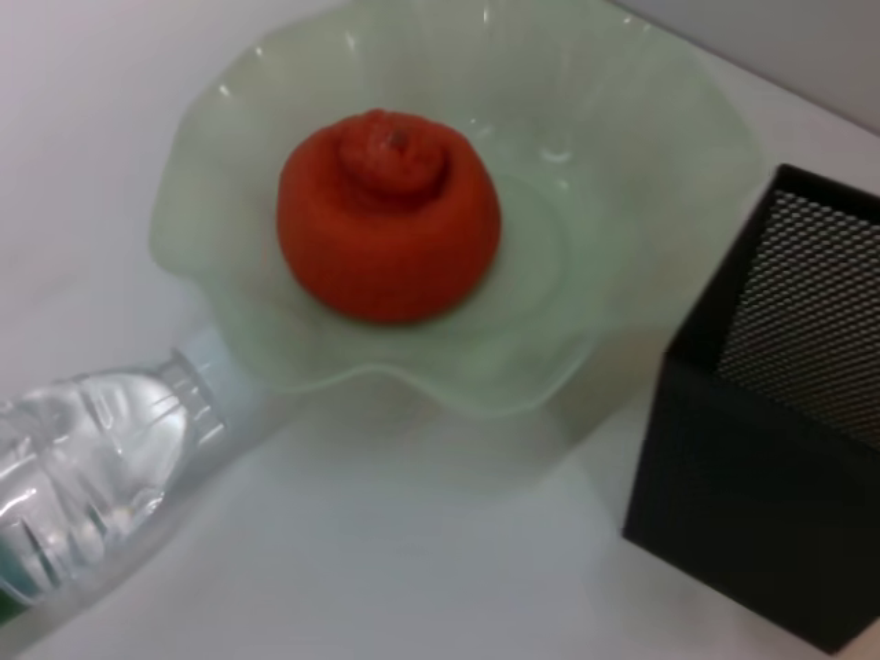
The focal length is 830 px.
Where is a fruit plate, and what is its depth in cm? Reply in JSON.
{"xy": [624, 164], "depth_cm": 35.1}
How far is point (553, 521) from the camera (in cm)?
28.1
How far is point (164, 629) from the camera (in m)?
0.269
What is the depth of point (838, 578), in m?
0.217
